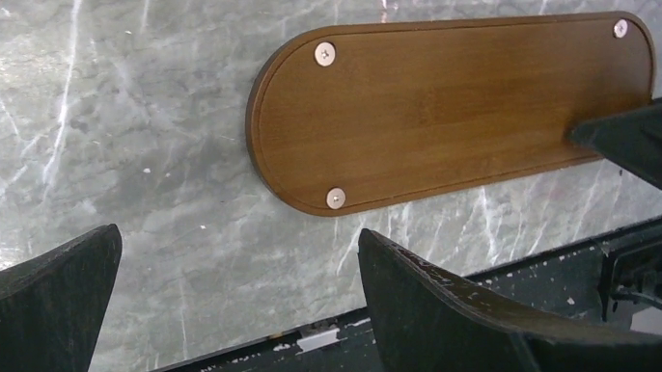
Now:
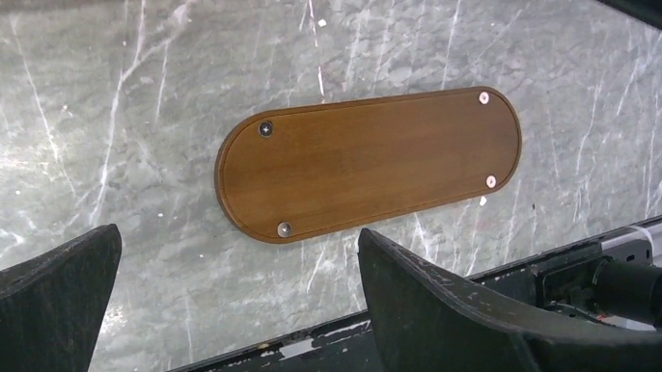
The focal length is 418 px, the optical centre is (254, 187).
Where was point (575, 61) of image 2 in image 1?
out of view
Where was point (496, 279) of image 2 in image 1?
[560, 258]
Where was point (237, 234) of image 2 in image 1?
[255, 199]
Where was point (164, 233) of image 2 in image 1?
[152, 196]
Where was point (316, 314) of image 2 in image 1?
[345, 300]
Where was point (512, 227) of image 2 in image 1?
[591, 198]
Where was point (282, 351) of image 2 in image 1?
[300, 344]
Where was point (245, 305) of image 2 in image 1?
[258, 290]
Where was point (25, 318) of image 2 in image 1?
on the gripper
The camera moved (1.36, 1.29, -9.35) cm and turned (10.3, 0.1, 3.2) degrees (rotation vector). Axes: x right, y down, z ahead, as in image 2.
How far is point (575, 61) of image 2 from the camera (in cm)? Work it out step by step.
In image 1: out of view, so can't triangulate
Depth ~ 47.3 cm
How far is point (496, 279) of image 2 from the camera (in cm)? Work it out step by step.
In image 1: (560, 258)
Lens distortion: small
Without the rotation = (560, 258) rotated by (-10.3, -0.1, -3.2) degrees = (578, 320)
Parallax in x = 578 - 496 = 82 px
Pixels from centre = 578 - 254 = 324 px
Depth = (focal length * move right - pixels from centre * move ahead) / parallax = (418 * 1.36 - 324 * (-9.35)) / 82 = (568.48 - (-3029.4)) / 82 = 3597.88 / 82 = 43.9 cm
